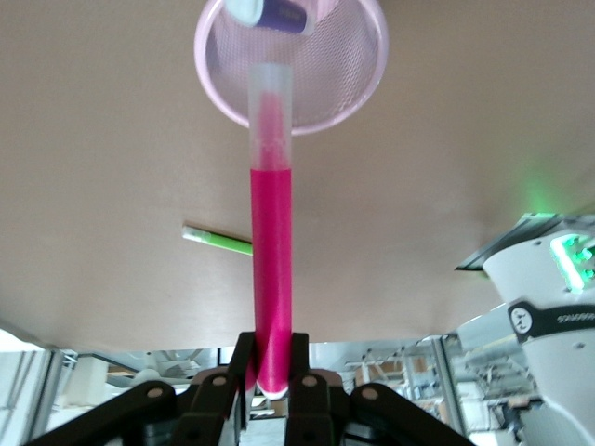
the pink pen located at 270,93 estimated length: 12.8 centimeters.
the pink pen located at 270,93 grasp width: 1.4 centimeters.
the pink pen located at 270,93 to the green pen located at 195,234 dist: 37.7 centimeters.
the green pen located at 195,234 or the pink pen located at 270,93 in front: The pink pen.
